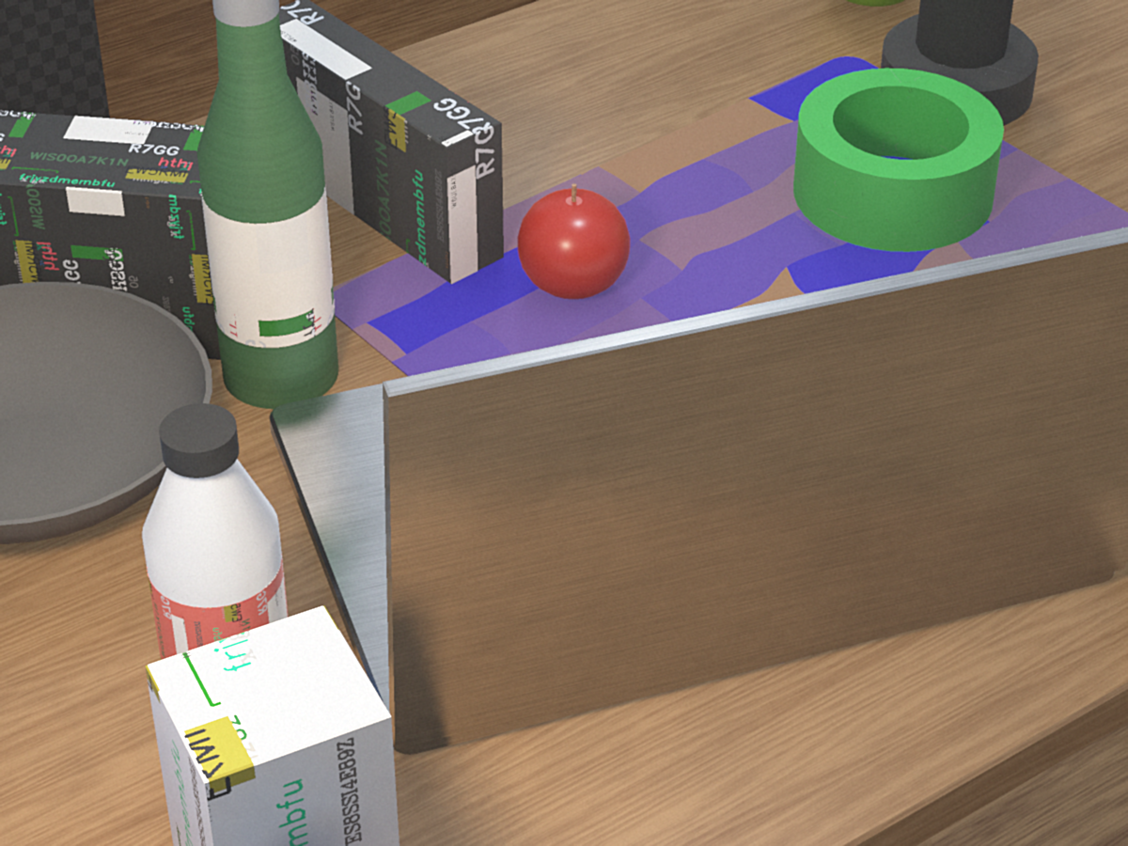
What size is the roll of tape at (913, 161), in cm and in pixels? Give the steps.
Actual span ≈ 11.0 cm
Endpoints: (796, 147), (996, 172)
Span in the image = √((996 - 796)² + (172 - 147)²) = 202 px
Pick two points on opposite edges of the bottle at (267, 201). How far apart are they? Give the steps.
Actual span ≈ 5.9 cm
Endpoints: (203, 207), (325, 197)
Span in the image = √((325 - 203)² + (207 - 197)²) = 122 px
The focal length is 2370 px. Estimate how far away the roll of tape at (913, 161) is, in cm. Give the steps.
Distance from the camera = focal length · actual span / span in the image = 2370 · 11.0 / 202 = 129.1 cm
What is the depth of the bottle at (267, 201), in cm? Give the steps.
Distance from the camera = focal length · actual span / span in the image = 2370 · 5.9 / 122 = 114.6 cm
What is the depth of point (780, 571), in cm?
101.6
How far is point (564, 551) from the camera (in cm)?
95.8
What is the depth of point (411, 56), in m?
1.47
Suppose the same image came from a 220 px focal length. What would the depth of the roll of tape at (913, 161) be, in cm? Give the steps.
Distance from the camera = focal length · actual span / span in the image = 220 · 11.0 / 202 = 12.0 cm
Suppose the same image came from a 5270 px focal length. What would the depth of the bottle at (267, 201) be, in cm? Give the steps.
Distance from the camera = focal length · actual span / span in the image = 5270 · 5.9 / 122 = 254.9 cm
